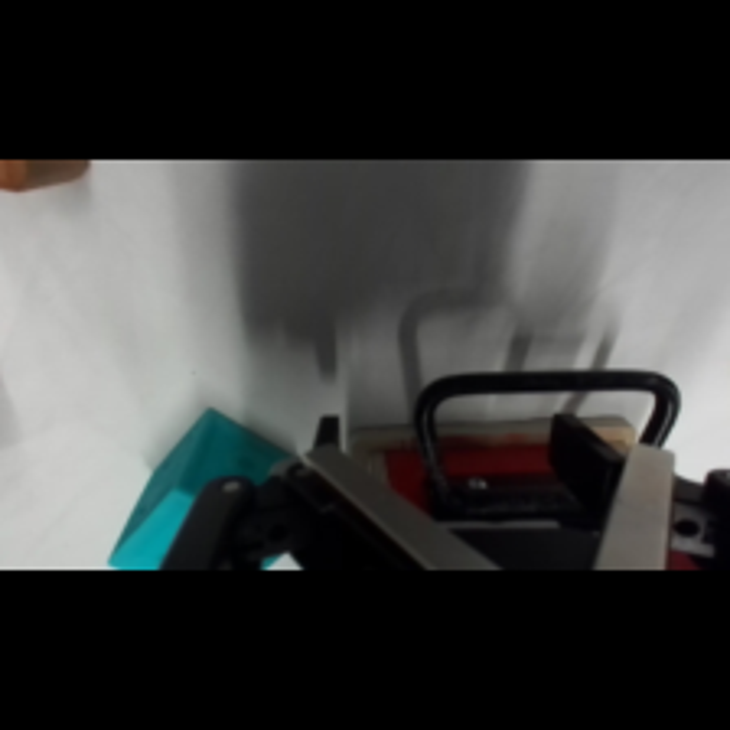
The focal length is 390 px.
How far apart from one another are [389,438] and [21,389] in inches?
6.93

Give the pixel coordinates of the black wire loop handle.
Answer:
(545, 395)

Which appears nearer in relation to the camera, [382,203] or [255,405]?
[382,203]

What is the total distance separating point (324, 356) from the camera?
187 mm

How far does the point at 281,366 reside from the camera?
188 millimetres

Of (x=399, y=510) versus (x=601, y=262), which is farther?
(x=601, y=262)

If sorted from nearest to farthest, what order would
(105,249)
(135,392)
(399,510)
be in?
(399,510), (105,249), (135,392)

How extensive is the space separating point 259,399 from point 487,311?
0.12 meters

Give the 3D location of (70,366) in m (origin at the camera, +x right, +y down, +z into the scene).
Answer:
(-0.134, -0.002, 0.179)

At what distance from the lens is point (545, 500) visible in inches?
6.77

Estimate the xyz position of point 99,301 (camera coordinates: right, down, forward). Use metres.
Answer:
(-0.112, -0.029, 0.166)

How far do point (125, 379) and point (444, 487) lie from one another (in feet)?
0.50

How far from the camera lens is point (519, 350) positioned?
19.4 cm

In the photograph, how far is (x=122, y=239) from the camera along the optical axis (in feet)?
0.51

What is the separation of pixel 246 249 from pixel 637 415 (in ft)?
0.73

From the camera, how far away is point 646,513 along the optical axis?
8.3 centimetres

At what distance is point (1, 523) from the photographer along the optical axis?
22.0 cm

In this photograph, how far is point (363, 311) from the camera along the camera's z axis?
6.97 inches
